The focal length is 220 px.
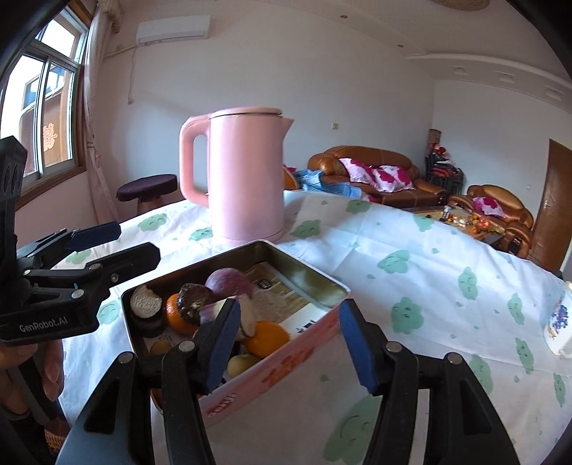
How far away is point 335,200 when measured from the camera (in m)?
0.43

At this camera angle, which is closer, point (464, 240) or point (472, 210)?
point (464, 240)

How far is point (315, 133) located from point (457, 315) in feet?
9.05

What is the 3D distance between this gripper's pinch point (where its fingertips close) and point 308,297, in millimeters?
138

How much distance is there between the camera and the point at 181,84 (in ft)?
5.29

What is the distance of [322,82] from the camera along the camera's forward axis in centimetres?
220.8

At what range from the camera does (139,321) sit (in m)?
0.17

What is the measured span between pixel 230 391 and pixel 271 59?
2.85 metres

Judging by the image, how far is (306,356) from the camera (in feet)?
0.60

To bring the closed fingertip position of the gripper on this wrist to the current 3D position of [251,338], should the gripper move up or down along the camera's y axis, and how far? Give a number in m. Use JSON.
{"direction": "down", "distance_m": 0.041}

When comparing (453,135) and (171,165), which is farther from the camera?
(453,135)

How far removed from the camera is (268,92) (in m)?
2.05

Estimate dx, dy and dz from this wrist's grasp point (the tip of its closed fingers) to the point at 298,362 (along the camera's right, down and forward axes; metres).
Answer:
(0.008, 0.066, 0.047)

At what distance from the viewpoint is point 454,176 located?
2895mm

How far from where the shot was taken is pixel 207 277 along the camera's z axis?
10.02 inches

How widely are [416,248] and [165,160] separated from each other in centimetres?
238.6

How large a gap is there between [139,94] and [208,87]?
755 mm

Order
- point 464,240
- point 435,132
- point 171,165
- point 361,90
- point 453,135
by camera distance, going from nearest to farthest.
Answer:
point 464,240 → point 171,165 → point 361,90 → point 453,135 → point 435,132

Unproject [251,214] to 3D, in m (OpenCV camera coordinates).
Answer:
(-0.061, -0.052, 0.350)

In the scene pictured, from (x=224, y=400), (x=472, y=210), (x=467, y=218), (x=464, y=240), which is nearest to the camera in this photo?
(x=224, y=400)

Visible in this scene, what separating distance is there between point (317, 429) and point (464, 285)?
32.2 cm

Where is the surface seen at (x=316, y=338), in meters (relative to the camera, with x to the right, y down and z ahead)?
(0.024, 0.081, 0.181)

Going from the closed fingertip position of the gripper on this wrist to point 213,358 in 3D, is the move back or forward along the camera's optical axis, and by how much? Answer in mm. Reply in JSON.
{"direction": "back", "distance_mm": 56}

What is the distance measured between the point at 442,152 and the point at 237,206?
4.37m

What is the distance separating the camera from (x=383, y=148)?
9.958ft

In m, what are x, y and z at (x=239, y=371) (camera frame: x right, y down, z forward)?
(-0.039, 0.098, 0.150)
